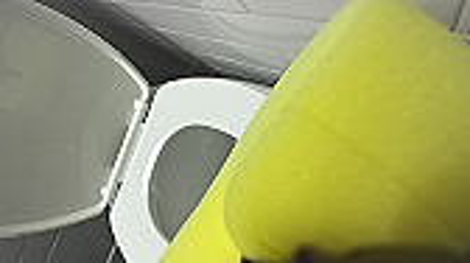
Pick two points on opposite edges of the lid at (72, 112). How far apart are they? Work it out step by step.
True span ≈ 35.8 cm
Opposite edges: (72, 23), (72, 222)
Span in the image = 222 - 23 = 199 px
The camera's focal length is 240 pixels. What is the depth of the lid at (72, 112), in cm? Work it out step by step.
Distance = focal length × true span / span in the image = 240 × 35.8 / 199 = 43.2 cm
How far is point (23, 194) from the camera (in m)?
0.414
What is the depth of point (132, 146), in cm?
49.7
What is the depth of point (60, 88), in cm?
42.1
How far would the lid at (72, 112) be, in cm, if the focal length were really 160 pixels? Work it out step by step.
Distance = focal length × true span / span in the image = 160 × 35.8 / 199 = 28.8 cm
